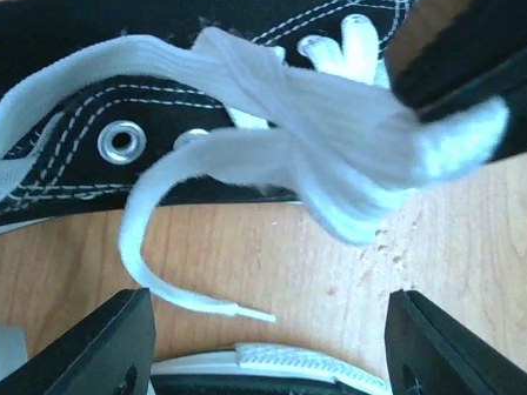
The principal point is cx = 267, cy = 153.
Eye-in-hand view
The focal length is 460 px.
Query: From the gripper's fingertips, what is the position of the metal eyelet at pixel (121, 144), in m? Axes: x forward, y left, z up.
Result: [0.023, 0.038, 0.037]
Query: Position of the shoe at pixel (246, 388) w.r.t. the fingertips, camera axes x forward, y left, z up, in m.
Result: [0.040, 0.007, -0.035]
